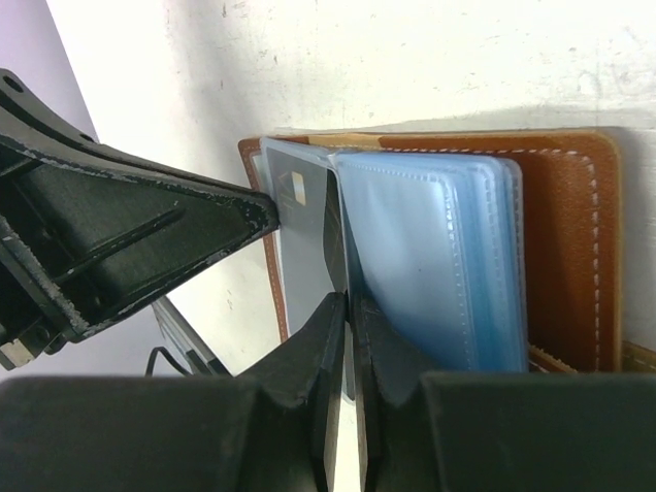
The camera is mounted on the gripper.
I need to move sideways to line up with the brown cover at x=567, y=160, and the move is 4cm right.
